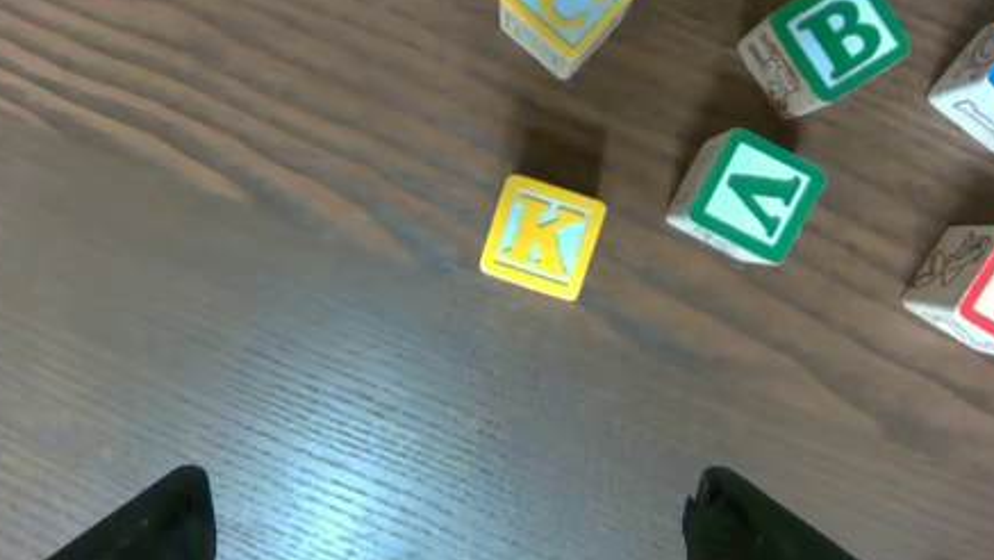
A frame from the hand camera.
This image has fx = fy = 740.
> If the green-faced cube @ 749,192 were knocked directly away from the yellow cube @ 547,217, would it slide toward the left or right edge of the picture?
right
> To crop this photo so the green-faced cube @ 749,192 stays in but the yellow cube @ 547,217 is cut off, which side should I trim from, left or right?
left
